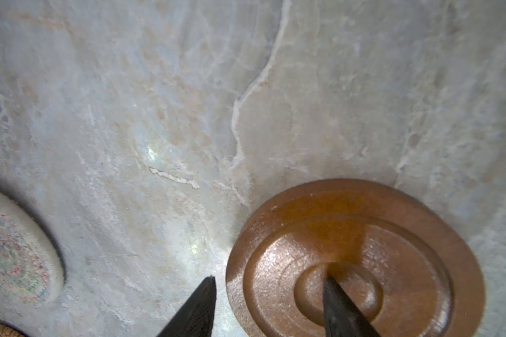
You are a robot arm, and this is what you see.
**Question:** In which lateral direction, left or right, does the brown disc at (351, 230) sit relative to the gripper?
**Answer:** right

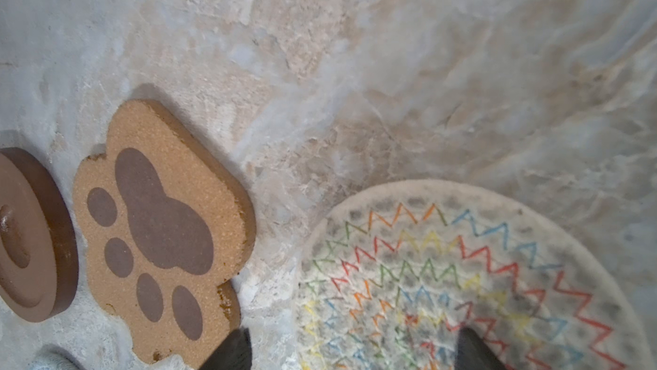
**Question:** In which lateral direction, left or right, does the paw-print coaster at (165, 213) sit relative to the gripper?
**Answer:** left

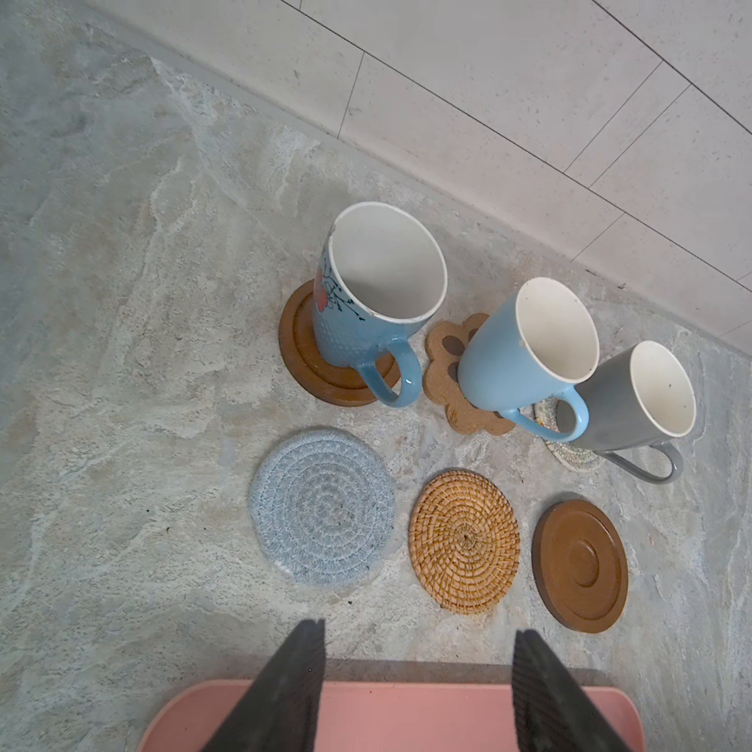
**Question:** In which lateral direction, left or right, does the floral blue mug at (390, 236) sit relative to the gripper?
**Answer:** left

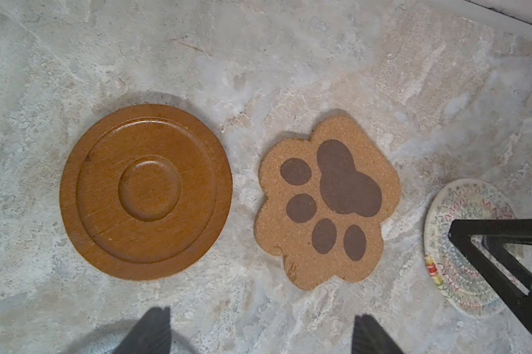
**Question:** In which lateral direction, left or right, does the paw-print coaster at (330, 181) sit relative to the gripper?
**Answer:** right

